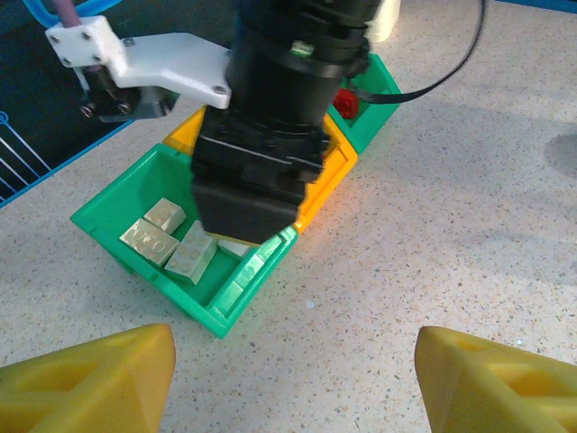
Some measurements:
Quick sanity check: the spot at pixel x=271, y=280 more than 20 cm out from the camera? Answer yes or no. Yes
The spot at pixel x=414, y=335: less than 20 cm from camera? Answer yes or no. No
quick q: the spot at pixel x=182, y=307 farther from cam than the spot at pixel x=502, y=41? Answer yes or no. No
